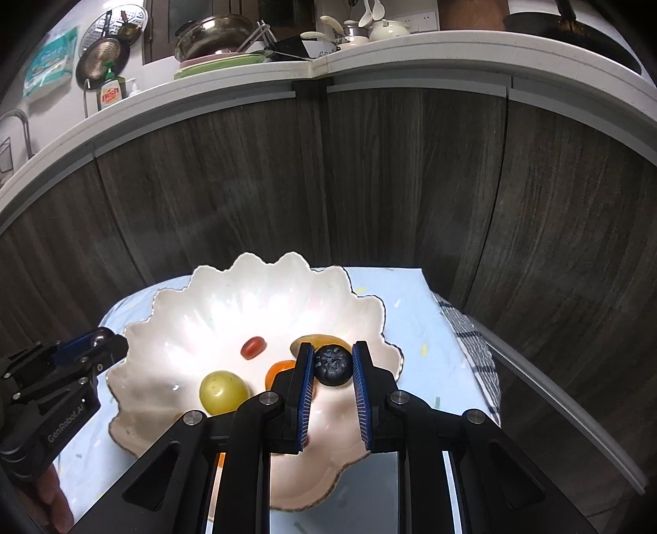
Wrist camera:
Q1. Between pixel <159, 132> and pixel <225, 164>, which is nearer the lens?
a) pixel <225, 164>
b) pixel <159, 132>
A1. b

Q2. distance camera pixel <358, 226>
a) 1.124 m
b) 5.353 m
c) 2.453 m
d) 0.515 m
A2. d

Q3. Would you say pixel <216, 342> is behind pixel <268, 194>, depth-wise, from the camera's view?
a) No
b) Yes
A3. a

